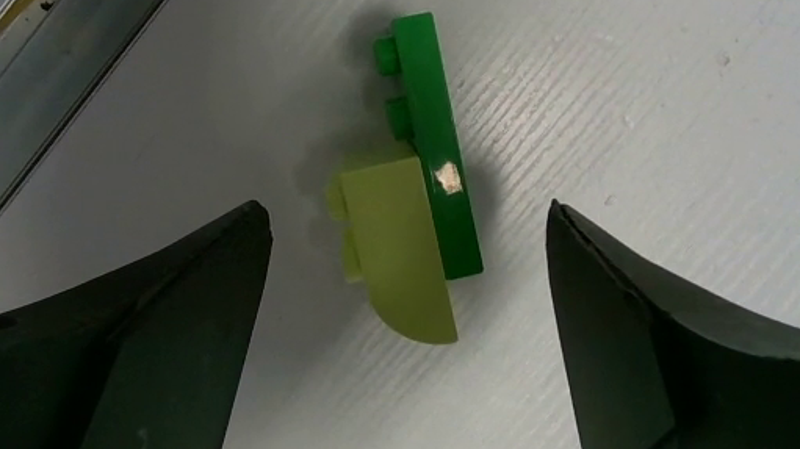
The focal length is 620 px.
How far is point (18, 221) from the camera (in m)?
0.16
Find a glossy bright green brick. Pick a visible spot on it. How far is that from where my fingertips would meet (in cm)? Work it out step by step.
Where the fingertips would meet: at (406, 216), depth ≈ 14.9 cm
Glossy bright green brick: at (420, 116), depth ≈ 14.2 cm
Ahead = object depth - fingertip depth = 14.2 - 14.9 = -0.7 cm
Right of the fingertips ≈ 0.3 cm
Down from the fingertips ≈ -2.4 cm
Straight-line distance = √(ahead² + right² + down²) = √((-0.7)² + 0.3² + (-2.4)²) = 2.5 cm
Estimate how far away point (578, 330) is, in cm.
11.5
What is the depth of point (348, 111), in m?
0.17
